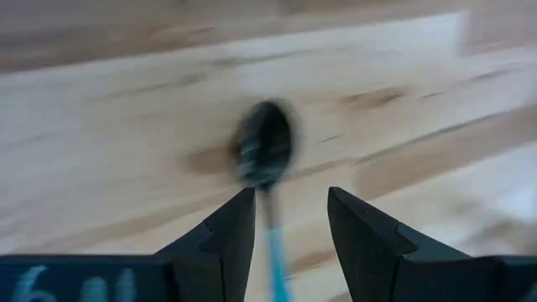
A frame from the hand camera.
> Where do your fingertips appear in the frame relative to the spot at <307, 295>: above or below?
above
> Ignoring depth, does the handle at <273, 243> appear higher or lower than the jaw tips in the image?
lower
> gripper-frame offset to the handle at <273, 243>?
left by 8 mm, down by 78 mm and forward by 73 mm
